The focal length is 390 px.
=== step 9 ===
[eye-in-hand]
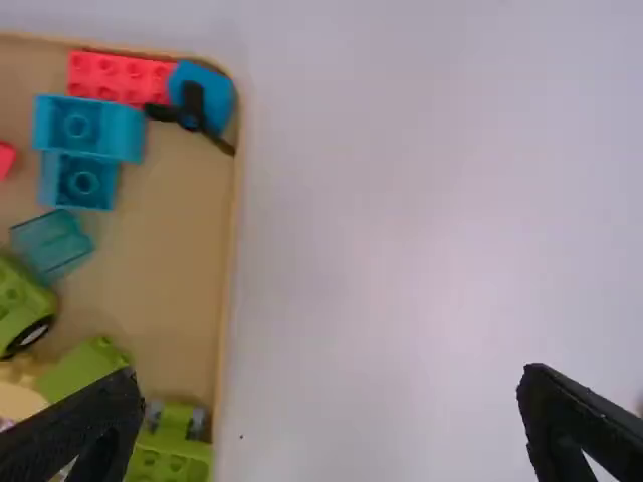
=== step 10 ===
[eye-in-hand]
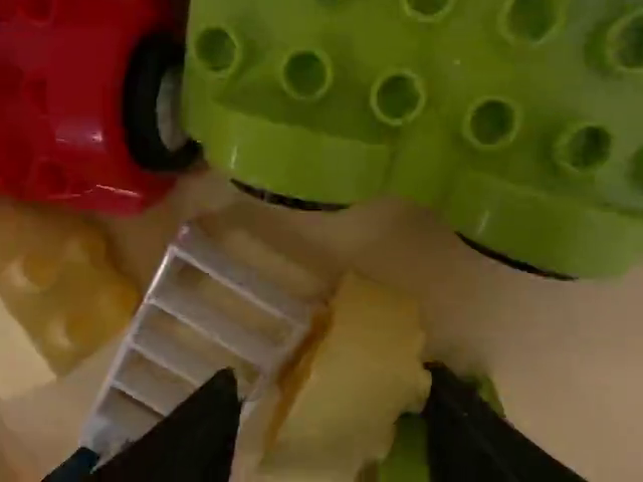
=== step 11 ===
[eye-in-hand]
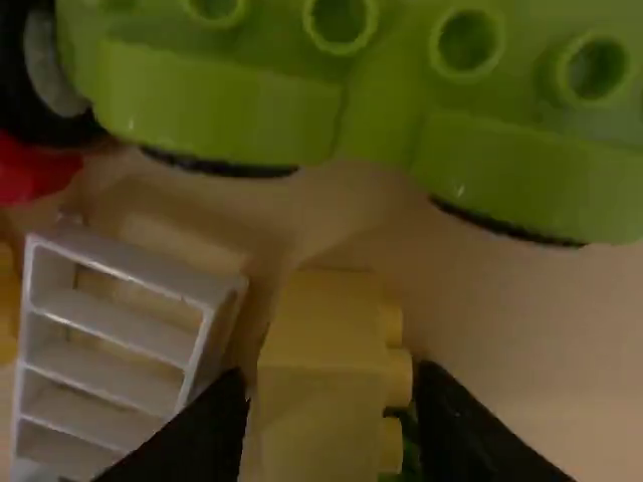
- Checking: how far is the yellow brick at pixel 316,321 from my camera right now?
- 2.7 inches
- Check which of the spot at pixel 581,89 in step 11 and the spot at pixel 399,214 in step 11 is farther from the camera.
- the spot at pixel 399,214 in step 11
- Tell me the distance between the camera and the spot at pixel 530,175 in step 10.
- 2.6 inches
